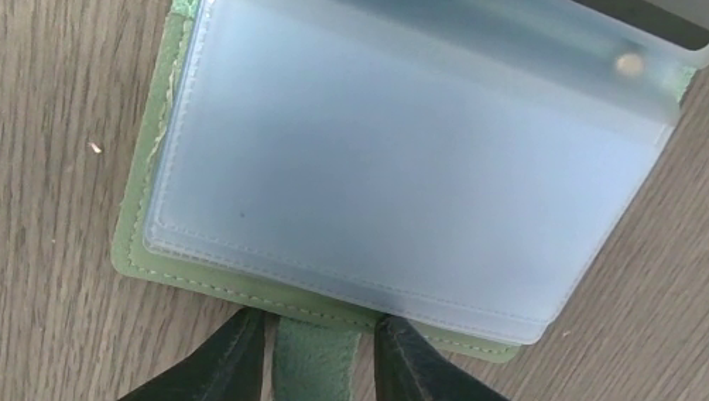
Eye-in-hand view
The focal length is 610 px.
Prompt: At what distance from the camera does the sage-green card holder at (161, 204) appear in meters?
Response: 0.119 m

Prompt: Checking: how far is the sage-green card holder at (161, 204) from the surface at (689, 397) in meters?
Response: 0.166 m

Prompt: Tell which is farther away: the surface at (141, 71) or the surface at (689, 397).
Response: The surface at (689, 397)

